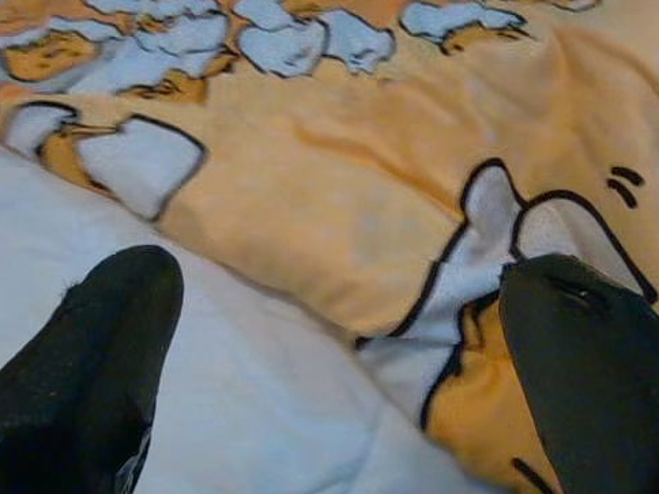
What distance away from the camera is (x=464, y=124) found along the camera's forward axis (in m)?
0.340

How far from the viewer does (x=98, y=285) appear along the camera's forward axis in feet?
0.265

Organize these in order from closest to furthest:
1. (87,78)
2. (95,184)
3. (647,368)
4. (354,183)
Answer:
(647,368) → (354,183) → (95,184) → (87,78)

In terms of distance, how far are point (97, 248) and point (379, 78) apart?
11.49 inches

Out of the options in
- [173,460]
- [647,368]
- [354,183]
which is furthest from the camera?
[354,183]

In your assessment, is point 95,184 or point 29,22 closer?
point 95,184

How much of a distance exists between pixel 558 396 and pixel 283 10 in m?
0.654

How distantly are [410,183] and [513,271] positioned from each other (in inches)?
9.66

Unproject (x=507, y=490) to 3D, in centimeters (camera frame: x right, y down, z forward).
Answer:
(9.2, 12.7, 29.6)

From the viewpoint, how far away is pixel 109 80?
53.9cm

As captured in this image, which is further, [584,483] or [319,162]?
[319,162]

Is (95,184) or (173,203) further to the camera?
(95,184)

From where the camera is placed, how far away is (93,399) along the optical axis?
0.063 m

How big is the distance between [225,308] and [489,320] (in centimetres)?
15.5

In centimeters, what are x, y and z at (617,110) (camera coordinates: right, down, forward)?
(14.4, -6.8, 28.5)

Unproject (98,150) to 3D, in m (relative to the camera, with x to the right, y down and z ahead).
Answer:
(-0.178, -0.074, 0.416)

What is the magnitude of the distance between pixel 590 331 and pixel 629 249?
8.80 inches

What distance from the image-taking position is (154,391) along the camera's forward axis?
3.46 inches

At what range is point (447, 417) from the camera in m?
0.279

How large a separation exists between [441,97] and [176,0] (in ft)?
1.629

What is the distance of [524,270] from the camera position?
98mm

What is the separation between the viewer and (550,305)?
88mm

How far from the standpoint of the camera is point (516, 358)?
10.0 centimetres
